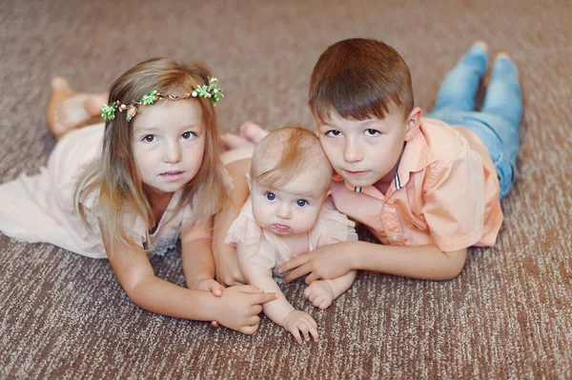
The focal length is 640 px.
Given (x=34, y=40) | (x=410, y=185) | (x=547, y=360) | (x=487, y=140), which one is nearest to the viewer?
(x=547, y=360)

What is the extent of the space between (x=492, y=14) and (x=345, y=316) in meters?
1.56

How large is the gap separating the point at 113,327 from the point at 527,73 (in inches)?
55.5

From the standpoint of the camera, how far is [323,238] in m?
1.21

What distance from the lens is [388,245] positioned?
1232mm

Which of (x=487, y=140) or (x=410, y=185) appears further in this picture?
(x=487, y=140)

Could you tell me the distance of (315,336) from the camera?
106 centimetres

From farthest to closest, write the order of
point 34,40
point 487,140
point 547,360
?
point 34,40
point 487,140
point 547,360

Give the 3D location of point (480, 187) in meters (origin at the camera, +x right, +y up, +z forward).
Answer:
(0.35, 0.01, 1.16)

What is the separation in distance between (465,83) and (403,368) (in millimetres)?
937

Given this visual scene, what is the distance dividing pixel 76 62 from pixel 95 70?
92 mm

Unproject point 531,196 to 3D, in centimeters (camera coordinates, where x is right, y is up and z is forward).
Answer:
(54, -1, 140)

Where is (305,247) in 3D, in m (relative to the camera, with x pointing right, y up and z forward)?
(0.04, -0.11, 1.22)

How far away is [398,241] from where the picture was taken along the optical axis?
4.05 feet

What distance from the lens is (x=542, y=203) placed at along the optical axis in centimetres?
138

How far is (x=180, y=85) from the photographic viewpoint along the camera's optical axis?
1.11 m

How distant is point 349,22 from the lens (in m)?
2.26

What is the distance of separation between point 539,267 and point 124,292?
0.78 metres

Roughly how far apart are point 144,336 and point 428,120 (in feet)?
2.20

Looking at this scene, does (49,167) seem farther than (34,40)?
No

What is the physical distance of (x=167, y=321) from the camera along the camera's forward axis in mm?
1117

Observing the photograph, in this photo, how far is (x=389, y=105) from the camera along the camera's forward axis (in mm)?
1045

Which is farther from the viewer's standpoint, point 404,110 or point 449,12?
point 449,12
